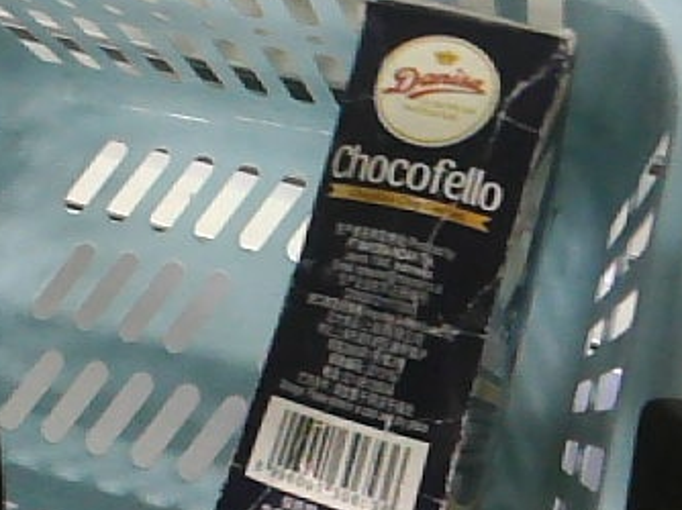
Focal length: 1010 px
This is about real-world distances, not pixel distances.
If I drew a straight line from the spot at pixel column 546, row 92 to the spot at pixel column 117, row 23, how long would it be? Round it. Around 17 cm.
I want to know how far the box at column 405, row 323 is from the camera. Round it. Around 18 cm.
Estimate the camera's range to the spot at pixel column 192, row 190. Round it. Around 37 cm.
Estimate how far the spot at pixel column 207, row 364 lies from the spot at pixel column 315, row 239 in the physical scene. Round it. Around 18 cm.
